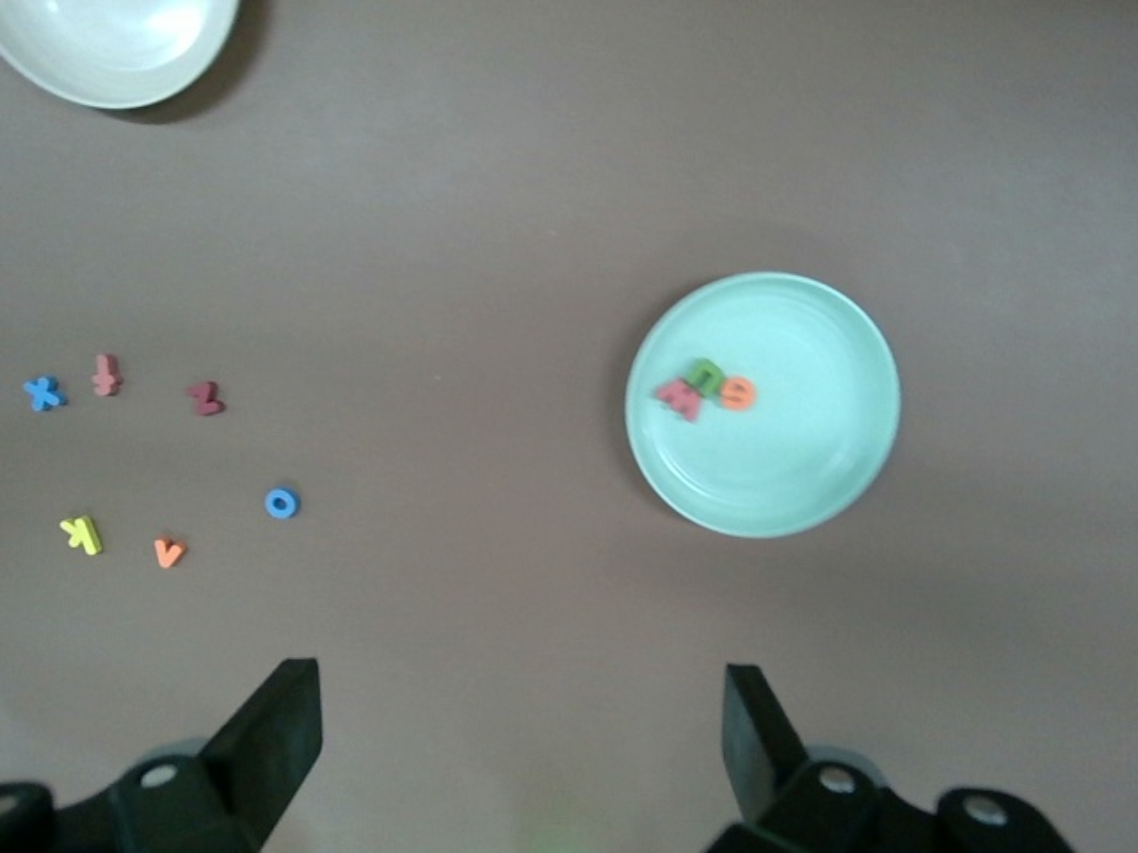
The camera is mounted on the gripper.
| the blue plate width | 19.9 cm. |
